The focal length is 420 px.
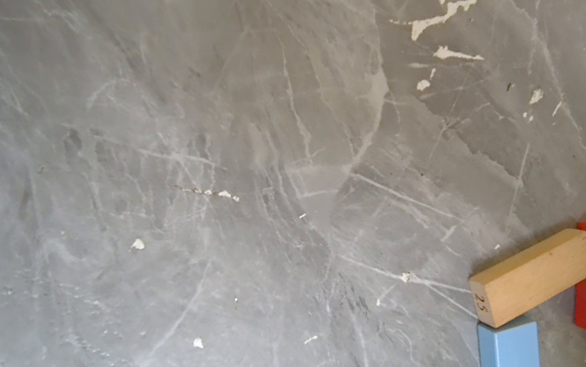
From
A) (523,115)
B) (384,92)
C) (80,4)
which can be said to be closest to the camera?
(80,4)

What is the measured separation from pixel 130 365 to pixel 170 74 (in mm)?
119

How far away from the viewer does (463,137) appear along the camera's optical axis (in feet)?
0.736

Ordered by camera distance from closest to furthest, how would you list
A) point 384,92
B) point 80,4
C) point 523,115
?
point 80,4, point 384,92, point 523,115

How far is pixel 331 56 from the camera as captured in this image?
205mm

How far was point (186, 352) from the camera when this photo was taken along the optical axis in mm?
186

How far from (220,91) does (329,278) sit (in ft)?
0.320

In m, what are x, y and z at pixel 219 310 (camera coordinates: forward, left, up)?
(0.190, 0.033, -0.055)

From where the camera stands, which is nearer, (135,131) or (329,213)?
(135,131)

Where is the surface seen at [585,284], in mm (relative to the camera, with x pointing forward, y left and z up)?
(238, -175, -57)

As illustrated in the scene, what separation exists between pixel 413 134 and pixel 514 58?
0.077 meters

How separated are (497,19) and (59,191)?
0.233 meters

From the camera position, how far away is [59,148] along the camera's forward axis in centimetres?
17.4

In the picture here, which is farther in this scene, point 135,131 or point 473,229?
point 473,229

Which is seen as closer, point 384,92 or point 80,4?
point 80,4

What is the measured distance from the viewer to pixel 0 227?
0.168 meters

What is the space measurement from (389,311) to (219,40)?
0.149 metres

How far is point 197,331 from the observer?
0.187 meters

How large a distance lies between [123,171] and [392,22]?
5.71 inches

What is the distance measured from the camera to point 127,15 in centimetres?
18.1

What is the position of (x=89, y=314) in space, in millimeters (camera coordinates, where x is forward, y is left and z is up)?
(176, 85, -52)

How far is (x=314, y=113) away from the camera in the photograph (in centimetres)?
20.2

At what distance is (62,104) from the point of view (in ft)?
0.572
